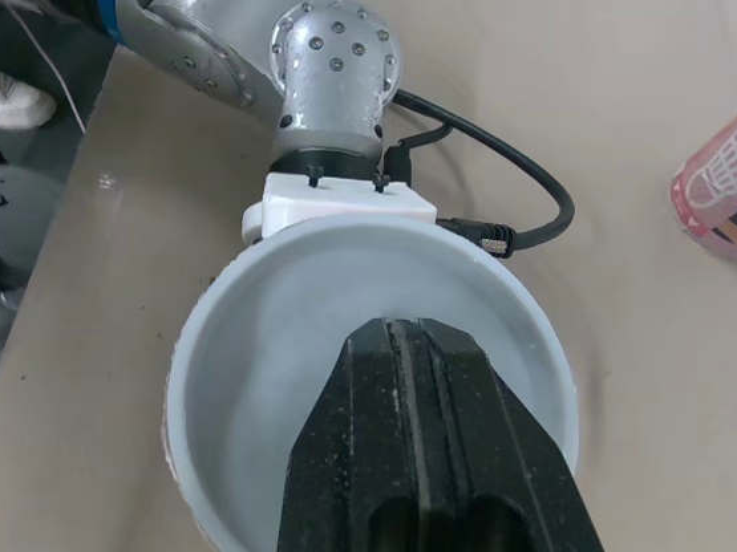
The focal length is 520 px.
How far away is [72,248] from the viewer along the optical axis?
23.6 centimetres

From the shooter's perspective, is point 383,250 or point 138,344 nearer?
point 383,250

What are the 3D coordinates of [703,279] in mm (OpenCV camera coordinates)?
(173, 2, 269)

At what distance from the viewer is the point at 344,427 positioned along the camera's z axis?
0.063 m

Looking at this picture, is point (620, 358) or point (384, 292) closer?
point (384, 292)

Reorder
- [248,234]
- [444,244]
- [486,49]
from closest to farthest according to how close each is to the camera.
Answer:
[444,244] → [248,234] → [486,49]

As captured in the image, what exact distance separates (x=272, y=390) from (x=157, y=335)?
0.490 feet

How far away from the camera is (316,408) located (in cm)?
6.7

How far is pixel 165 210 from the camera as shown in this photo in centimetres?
24.9

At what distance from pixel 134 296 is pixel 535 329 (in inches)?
7.48

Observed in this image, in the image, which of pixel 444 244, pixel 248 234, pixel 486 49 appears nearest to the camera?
pixel 444 244

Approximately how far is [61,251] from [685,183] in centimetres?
32.2

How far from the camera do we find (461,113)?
0.291m

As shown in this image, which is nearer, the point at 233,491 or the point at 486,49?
the point at 233,491

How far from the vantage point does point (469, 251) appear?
100 millimetres

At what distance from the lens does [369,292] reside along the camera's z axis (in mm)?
104

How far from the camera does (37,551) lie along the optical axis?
0.188 m

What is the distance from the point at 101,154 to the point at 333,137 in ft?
0.447

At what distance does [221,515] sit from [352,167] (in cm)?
13.9

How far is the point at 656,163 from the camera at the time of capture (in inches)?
11.58

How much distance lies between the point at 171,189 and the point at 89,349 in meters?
0.085

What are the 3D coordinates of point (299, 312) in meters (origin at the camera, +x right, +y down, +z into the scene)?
(-0.014, 0.007, 0.101)

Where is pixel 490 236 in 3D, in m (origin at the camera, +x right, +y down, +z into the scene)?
(0.034, -0.011, 0.148)
